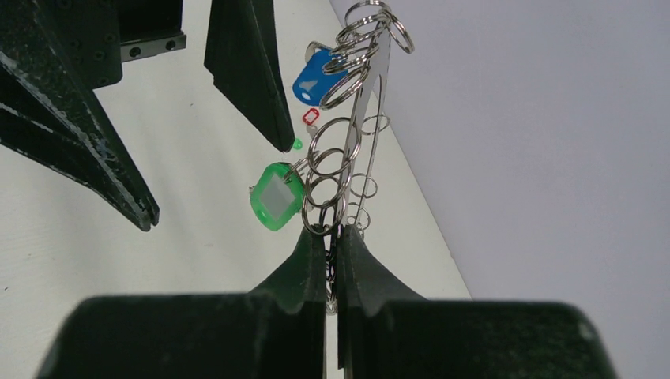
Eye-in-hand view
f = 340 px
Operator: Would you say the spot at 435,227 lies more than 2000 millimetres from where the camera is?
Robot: No.
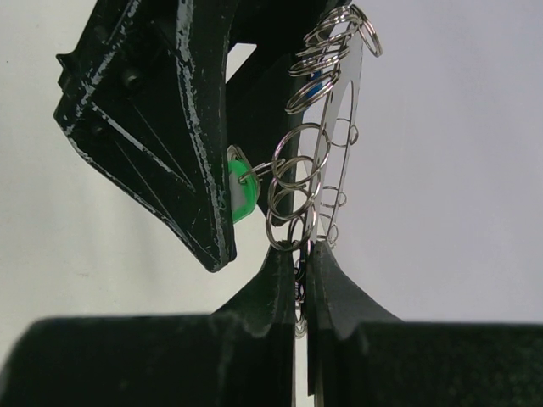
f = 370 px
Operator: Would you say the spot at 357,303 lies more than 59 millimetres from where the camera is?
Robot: Yes.
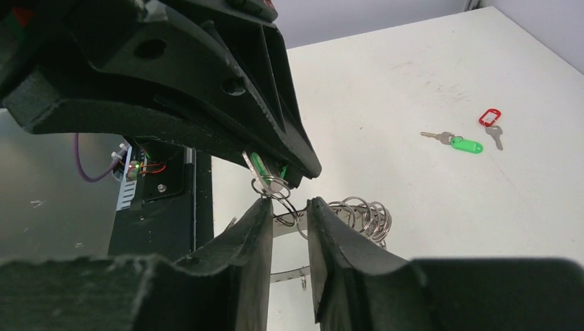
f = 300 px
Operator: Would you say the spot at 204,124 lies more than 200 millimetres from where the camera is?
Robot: No.
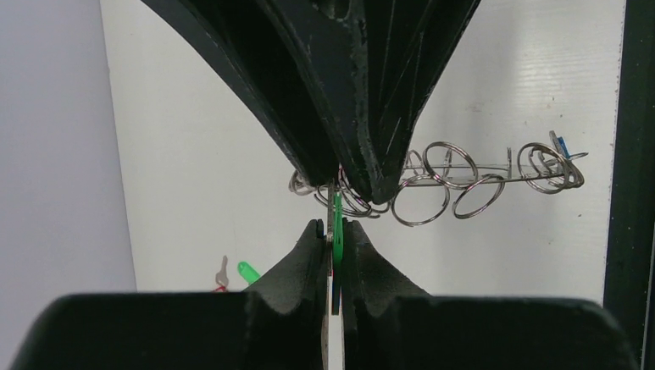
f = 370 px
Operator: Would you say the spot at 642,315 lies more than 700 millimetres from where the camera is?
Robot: No.
